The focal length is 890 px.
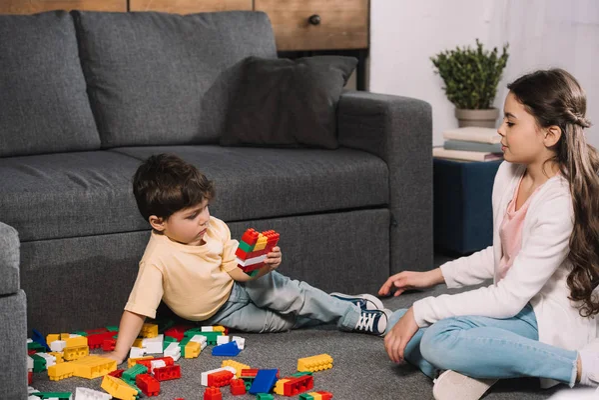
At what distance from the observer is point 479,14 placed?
4434 millimetres

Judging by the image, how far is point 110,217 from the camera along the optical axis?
2.52 metres

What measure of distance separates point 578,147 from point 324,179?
964mm

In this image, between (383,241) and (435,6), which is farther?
(435,6)

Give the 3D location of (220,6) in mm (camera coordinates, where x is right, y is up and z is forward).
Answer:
(-329, 802, 3676)

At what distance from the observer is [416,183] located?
120 inches

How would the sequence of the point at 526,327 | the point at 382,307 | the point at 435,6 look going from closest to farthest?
1. the point at 526,327
2. the point at 382,307
3. the point at 435,6

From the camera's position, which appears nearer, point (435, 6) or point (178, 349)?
point (178, 349)

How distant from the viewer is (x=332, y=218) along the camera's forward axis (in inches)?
114

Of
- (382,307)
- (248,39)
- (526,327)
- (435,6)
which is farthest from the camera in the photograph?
(435,6)

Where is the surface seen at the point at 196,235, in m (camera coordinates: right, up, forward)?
(-0.28, -0.10, 2.39)

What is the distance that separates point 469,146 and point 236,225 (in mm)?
1162

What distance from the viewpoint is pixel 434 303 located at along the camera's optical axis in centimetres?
210

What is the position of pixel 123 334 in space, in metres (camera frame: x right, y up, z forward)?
(-0.46, -0.35, 2.30)

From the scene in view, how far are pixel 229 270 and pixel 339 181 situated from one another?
1.84 ft

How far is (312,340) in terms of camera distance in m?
2.52

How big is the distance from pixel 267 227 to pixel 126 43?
0.95 metres

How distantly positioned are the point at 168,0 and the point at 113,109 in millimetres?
654

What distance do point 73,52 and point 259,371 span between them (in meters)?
1.50

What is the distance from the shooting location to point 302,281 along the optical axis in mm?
2723

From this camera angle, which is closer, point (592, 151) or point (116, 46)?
point (592, 151)

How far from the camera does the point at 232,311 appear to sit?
2545mm

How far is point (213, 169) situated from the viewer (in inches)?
107
